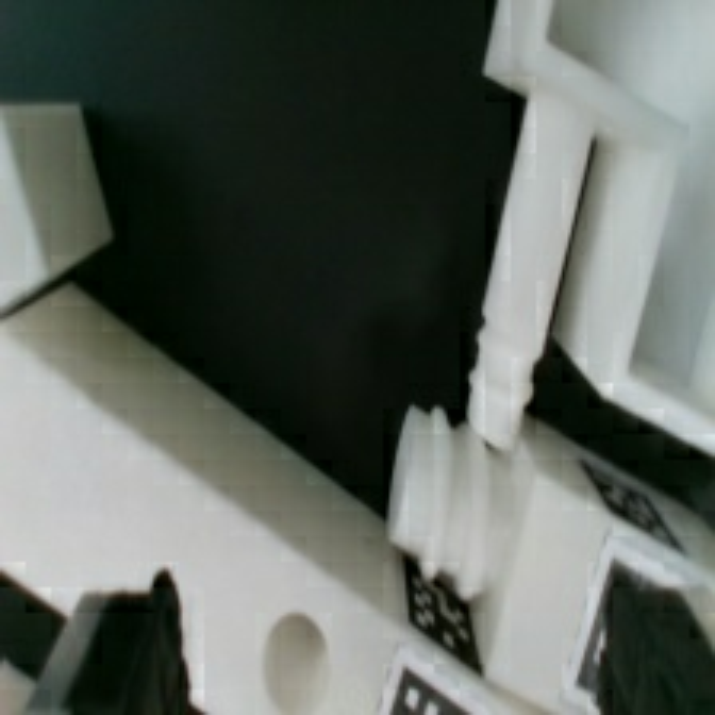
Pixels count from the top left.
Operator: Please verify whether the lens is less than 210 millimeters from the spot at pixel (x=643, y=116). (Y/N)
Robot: Y
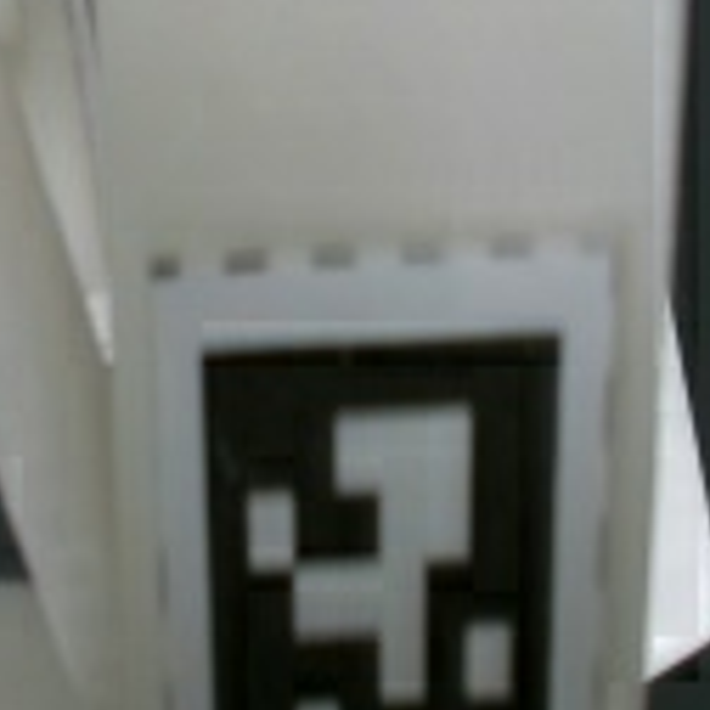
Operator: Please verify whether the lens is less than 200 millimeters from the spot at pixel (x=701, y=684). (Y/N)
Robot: N
